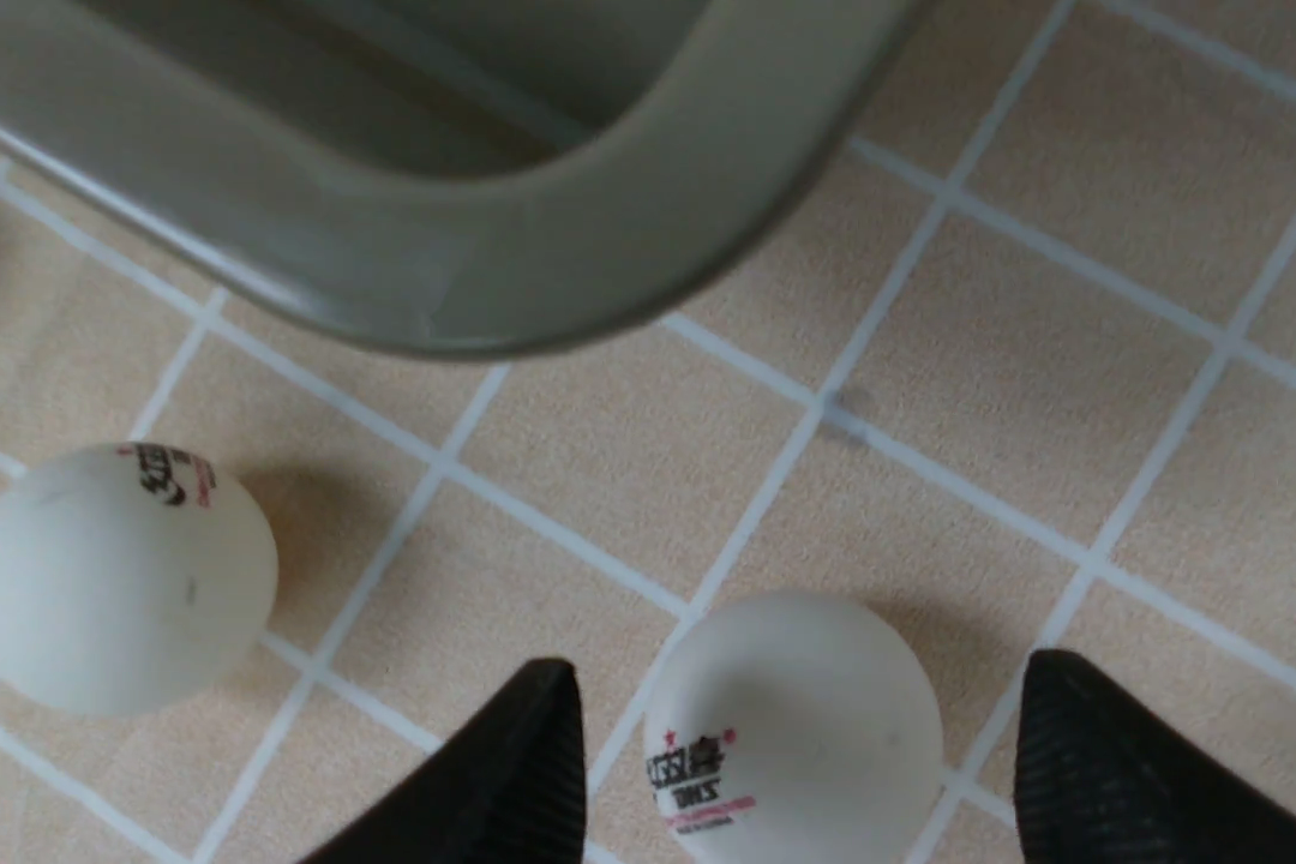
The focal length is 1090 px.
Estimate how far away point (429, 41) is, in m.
0.183
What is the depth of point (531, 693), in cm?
10.4
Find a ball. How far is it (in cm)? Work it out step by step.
Position in the image: (120, 544)
Edge pixels: (123, 444), (123, 714)
Size in the image = 714 - 444 = 270 px
Physical size ~ 3.8 cm
Distance = focal length * physical size / size in the image = 1090 * 3.8 / 270 = 15.3 cm
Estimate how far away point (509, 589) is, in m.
0.175
